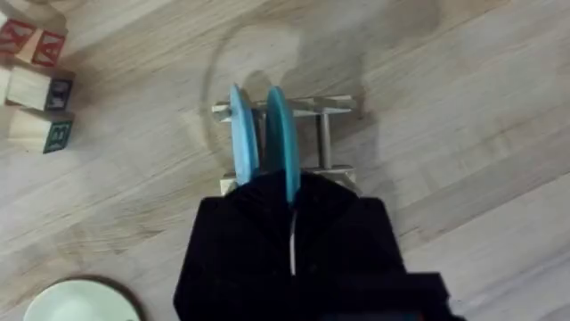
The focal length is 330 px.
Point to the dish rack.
324,143
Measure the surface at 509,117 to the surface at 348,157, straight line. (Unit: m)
About 0.164 meters, straight-line.
